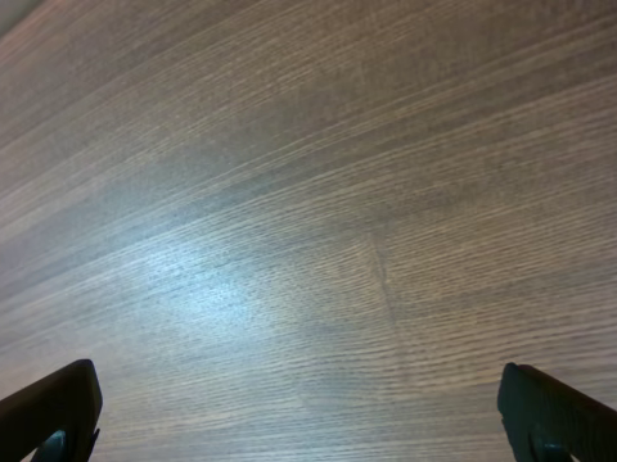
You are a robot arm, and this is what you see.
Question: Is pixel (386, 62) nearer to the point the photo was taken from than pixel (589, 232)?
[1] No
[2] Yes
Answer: 1

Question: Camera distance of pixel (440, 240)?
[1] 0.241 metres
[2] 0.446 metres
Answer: 1

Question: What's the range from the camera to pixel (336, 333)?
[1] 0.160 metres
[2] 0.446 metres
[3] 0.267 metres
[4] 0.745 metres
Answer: 3

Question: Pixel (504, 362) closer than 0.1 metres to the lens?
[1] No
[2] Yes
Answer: 1

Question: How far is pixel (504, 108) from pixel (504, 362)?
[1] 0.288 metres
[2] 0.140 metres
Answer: 2

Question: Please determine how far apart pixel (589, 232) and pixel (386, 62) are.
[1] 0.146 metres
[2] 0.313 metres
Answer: 1

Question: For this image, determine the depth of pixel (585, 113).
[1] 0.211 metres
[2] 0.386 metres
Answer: 1

